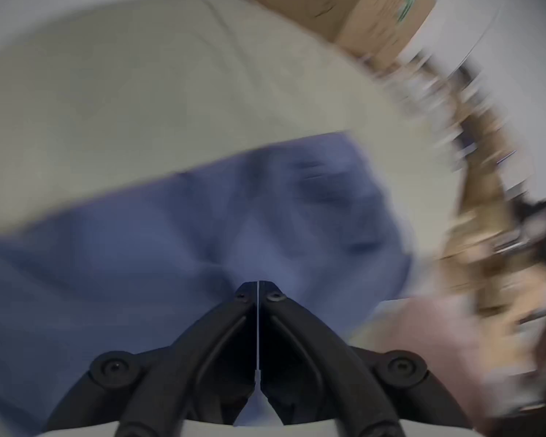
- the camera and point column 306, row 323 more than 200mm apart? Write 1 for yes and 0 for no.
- 0
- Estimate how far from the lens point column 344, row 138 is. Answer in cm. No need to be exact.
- Approximately 27cm
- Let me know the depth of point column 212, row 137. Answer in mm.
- Approximately 181mm
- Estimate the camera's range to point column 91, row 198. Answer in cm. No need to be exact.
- Approximately 11cm
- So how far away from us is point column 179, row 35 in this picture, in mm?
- Approximately 242mm
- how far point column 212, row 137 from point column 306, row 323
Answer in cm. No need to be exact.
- Approximately 17cm
